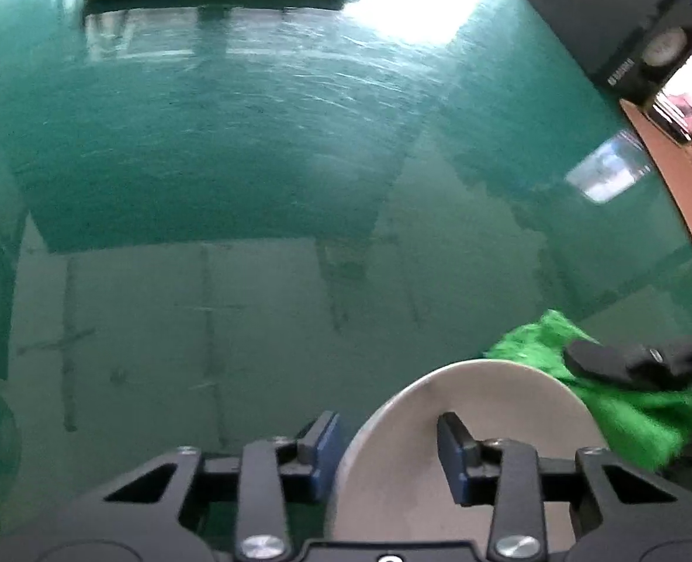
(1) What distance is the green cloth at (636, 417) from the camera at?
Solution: 14 cm
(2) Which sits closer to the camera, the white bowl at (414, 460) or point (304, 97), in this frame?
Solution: the white bowl at (414, 460)
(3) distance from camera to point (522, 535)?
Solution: 6 cm
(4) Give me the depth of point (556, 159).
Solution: 28 cm
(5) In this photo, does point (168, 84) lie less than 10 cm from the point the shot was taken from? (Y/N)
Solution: N
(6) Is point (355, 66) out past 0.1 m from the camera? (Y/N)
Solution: Y
